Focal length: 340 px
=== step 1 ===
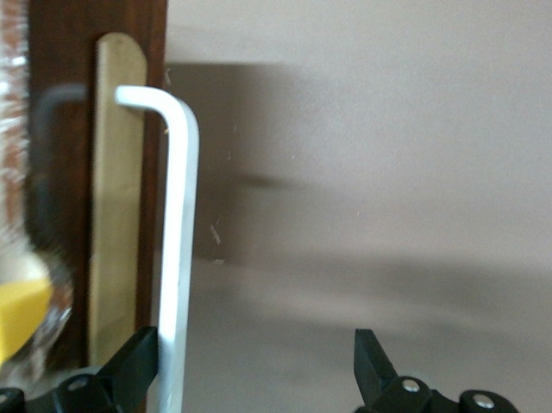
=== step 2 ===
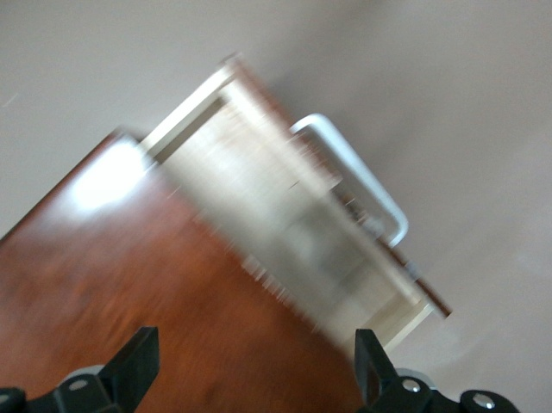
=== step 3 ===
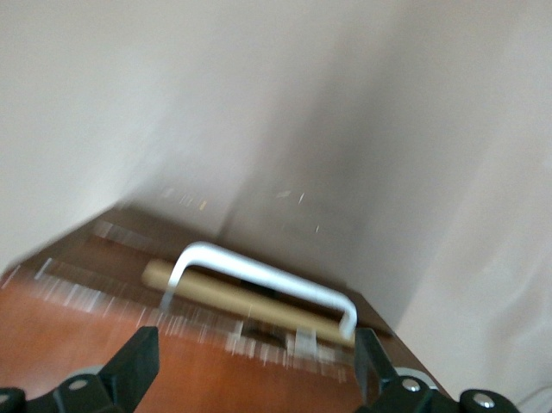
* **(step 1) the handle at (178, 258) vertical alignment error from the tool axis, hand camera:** Up by 4.4cm
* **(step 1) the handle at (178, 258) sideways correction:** Left by 3.1cm
